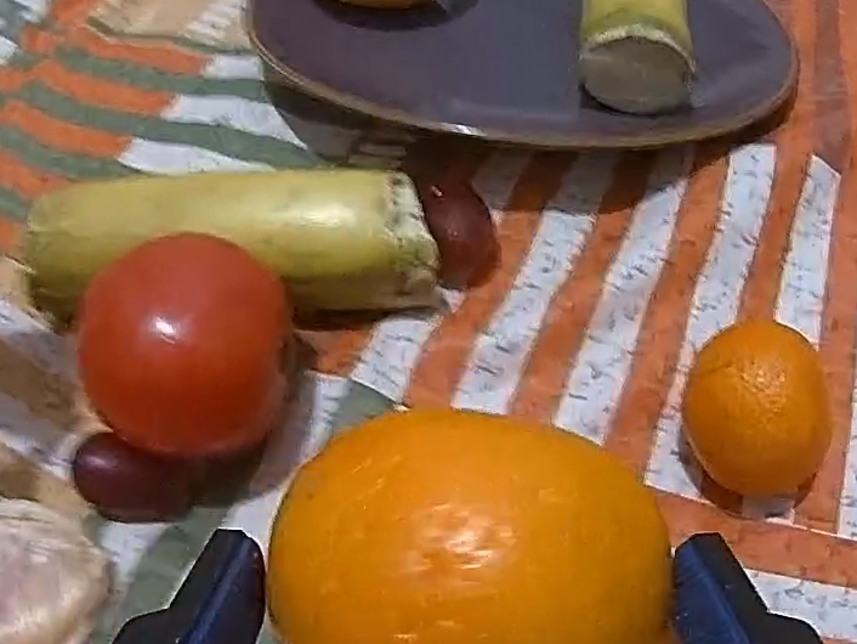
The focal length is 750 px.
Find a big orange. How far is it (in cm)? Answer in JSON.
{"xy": [464, 576], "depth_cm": 9.3}
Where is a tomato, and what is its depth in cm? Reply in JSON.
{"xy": [180, 329], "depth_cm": 13.6}
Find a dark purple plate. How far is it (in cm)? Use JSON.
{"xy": [483, 61], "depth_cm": 23.7}
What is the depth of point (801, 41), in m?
0.244
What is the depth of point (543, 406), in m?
0.172
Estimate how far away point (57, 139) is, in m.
0.236
